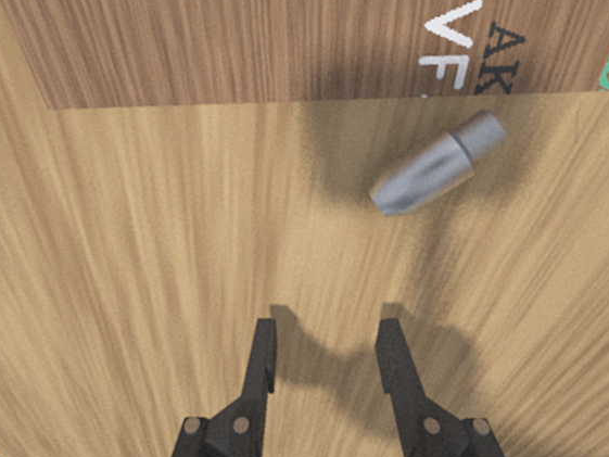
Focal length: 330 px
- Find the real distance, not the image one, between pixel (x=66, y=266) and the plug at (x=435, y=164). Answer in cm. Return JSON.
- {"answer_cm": 14.3}
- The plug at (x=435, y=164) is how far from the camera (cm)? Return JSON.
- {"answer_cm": 9.9}
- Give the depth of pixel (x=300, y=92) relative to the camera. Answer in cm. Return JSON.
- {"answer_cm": 10.2}
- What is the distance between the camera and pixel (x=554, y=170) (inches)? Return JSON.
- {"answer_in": 4.8}
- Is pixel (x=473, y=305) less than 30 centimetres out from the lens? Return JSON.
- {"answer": true}
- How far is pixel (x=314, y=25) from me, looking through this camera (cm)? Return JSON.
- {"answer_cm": 9.2}
